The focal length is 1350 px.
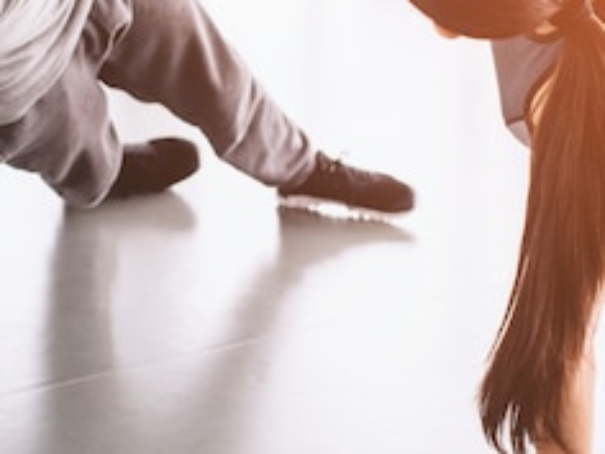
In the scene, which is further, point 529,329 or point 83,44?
point 83,44

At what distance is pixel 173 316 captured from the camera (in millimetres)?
2206

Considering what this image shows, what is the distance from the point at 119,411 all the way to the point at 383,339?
46 cm

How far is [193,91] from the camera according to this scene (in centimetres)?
243

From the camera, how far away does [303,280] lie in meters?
2.37

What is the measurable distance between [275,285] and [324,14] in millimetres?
2939

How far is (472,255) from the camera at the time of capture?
2499 mm

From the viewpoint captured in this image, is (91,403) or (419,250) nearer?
(91,403)

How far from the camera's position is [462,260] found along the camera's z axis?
8.11ft

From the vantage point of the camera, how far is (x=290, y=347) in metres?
2.08

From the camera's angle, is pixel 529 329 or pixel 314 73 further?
pixel 314 73

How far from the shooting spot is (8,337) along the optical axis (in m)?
2.10

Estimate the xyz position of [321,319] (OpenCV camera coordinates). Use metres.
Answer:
(0.03, 0.15, 2.20)

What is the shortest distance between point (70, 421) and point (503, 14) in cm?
87

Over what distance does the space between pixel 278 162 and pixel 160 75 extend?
0.33 metres

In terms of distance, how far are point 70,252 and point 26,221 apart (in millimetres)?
227

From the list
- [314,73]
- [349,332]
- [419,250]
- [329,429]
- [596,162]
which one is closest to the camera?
[596,162]

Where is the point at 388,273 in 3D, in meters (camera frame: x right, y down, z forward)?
(0.15, 0.08, 2.41)

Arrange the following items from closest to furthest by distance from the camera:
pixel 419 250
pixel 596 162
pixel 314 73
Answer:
1. pixel 596 162
2. pixel 419 250
3. pixel 314 73

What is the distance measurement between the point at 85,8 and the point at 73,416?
2.22 ft

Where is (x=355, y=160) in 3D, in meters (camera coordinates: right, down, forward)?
(0.12, -0.15, 3.08)

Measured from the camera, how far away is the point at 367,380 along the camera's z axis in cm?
197

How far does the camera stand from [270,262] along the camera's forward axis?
8.08 ft
